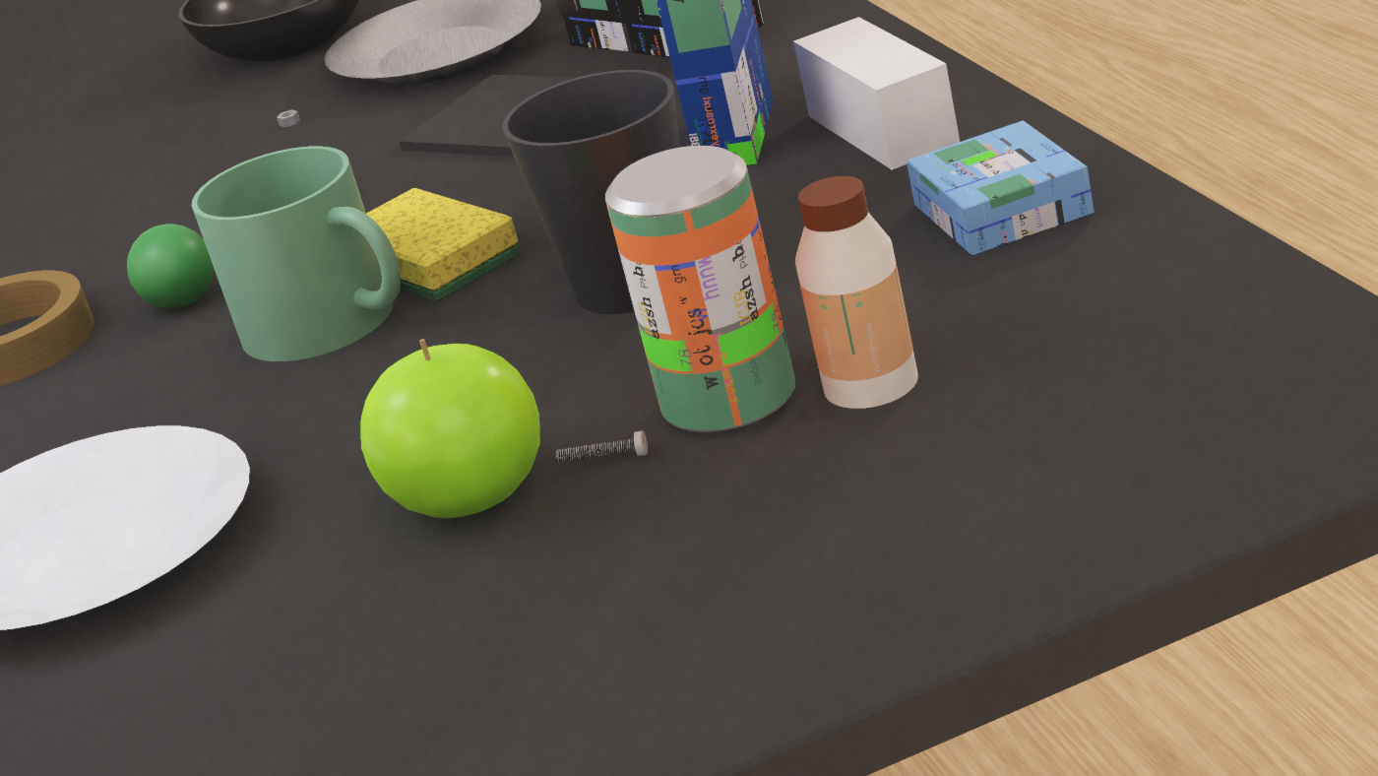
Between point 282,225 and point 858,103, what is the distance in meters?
0.332

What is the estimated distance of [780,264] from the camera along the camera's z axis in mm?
1211

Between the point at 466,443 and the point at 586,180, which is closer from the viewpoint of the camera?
the point at 466,443

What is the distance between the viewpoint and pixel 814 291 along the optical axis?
3.408 feet

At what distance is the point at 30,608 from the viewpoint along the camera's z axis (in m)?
1.061

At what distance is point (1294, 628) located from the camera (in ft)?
6.478

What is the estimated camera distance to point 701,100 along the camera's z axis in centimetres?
131.4

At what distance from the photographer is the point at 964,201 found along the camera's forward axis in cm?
116.3

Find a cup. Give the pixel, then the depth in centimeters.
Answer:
[590, 167], 114.8 centimeters

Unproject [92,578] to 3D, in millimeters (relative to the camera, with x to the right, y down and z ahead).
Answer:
(-281, 90, 1074)

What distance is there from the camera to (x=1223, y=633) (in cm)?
199.0

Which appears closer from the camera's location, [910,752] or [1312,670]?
[910,752]

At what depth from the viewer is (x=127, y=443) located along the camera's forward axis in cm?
116.3

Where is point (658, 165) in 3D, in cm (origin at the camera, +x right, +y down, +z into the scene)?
(-1.4, -10.2, 104.8)

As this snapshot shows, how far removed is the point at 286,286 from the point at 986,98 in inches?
16.71

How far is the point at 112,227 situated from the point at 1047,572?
77.7 centimetres

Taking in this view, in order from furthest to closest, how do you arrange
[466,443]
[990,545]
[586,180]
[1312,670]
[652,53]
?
[1312,670], [652,53], [586,180], [466,443], [990,545]

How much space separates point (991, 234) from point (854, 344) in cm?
15.8

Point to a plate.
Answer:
[110, 516]
